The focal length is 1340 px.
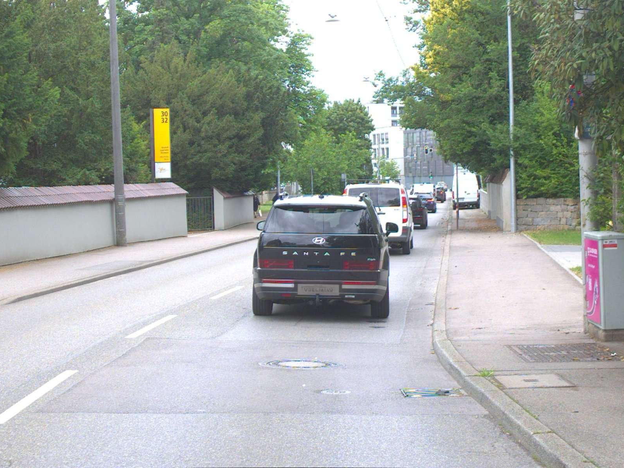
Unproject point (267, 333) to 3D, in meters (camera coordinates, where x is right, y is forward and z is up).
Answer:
(-0.56, 16.73, -1.24)

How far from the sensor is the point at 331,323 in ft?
59.8

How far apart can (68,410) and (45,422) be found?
523 mm

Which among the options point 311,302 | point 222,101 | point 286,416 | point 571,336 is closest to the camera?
point 286,416

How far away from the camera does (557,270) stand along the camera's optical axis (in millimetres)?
27112

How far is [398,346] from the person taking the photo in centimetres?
1554

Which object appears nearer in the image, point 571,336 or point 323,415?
point 323,415

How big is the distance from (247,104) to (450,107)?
518 inches

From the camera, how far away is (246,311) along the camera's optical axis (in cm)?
1969

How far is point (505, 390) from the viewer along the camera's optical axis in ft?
35.4

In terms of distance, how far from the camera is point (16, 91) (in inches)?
1203

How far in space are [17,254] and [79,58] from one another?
13.6m

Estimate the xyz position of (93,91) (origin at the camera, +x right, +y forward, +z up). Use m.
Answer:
(-7.28, 44.37, 4.70)

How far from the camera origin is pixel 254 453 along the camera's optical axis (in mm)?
8725

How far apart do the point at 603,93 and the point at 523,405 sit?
164 inches

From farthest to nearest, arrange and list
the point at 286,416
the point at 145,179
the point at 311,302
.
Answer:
1. the point at 145,179
2. the point at 311,302
3. the point at 286,416

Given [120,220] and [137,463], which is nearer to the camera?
[137,463]

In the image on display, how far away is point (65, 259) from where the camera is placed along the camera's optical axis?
3534 cm

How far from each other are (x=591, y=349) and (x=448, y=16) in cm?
3690

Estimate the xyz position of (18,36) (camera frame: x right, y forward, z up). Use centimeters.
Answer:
(-719, 3264, 482)

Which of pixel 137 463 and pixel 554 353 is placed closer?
pixel 137 463

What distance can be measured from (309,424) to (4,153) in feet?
78.4

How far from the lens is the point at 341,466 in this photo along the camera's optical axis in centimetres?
832
